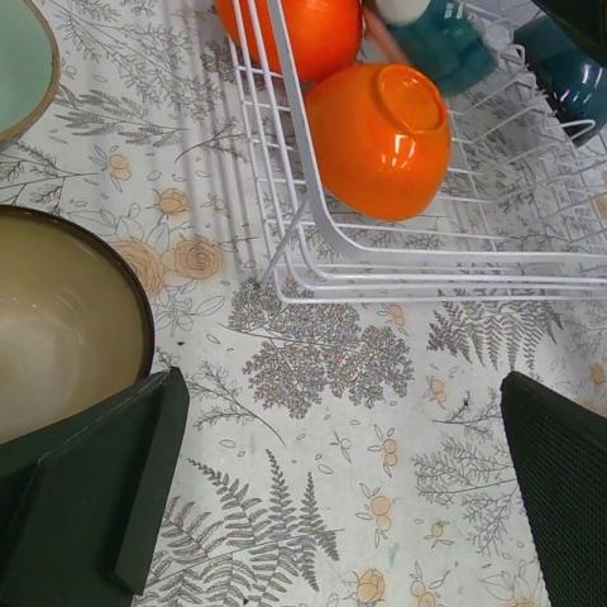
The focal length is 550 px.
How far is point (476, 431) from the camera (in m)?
0.381
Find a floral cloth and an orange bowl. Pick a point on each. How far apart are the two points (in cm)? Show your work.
Floral cloth: pixel (347, 496), depth ≈ 31.4 cm
Orange bowl: pixel (377, 106), depth ≈ 34.0 cm
Gap in the image plane ≈ 23.6 cm
Depth gap = 34.0 - 31.4 = 2.6 cm
Straight-line distance = sqrt(gap in the image plane^2 + depth gap^2) = sqrt(23.6^2 + 2.6^2) = 23.7 cm
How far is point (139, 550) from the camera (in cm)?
11.6
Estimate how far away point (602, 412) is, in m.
0.455
